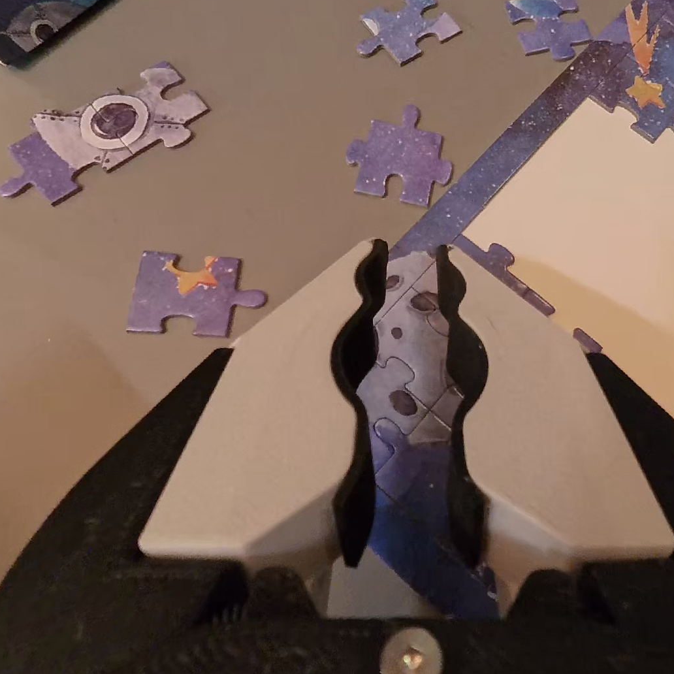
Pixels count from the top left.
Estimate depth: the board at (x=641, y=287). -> It's 6.7 in away.
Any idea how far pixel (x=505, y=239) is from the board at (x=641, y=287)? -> Best guess: 2.0 in.
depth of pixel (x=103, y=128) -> That's 7.7 in.
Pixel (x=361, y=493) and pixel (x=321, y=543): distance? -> I get 0.3 in.
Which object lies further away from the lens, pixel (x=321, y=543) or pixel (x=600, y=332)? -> Pixel (x=600, y=332).
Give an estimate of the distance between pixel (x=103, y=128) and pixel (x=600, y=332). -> About 7.4 in, straight-line.
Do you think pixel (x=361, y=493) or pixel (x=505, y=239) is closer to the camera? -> That's pixel (x=361, y=493).
